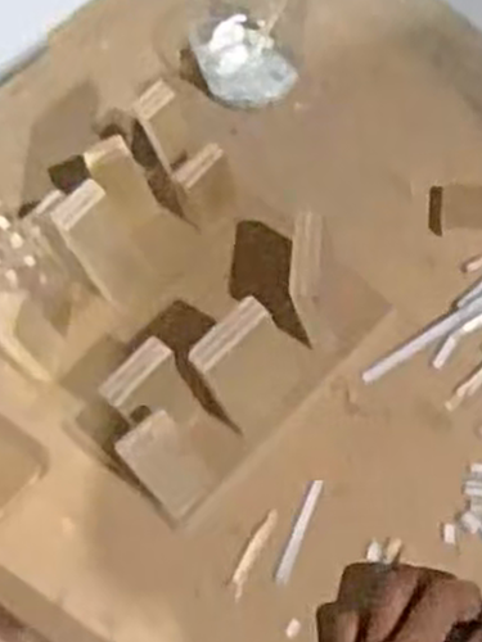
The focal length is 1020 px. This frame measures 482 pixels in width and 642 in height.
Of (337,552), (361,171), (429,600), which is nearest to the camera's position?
(429,600)

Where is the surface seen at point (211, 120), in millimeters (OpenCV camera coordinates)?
(-18, -128, 658)

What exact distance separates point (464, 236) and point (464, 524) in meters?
0.176

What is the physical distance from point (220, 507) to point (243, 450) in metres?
0.034

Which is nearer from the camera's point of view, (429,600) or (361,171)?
(429,600)

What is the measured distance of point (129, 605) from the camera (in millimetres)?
555

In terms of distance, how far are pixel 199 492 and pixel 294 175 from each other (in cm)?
20.9

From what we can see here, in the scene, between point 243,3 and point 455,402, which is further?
point 243,3

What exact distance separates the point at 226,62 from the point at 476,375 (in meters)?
0.251

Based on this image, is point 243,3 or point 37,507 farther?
point 243,3

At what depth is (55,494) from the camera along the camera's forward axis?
0.578 meters

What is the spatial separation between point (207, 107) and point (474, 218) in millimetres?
186

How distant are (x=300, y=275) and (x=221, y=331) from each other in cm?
5.2

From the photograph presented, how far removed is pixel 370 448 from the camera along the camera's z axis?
0.564 meters

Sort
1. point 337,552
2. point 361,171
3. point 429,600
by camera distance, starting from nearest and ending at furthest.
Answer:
1. point 429,600
2. point 337,552
3. point 361,171

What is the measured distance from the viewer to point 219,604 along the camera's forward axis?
54.8 centimetres

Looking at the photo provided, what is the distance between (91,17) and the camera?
2.296 ft

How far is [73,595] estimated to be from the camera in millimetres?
559

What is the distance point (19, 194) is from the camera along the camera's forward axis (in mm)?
675

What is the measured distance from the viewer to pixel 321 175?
640mm

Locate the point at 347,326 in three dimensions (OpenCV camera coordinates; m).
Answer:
(0.061, 0.003, 0.573)

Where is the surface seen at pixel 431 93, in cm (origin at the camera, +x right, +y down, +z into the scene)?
(12.3, -14.8, 65.2)

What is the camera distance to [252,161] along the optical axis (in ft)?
2.130
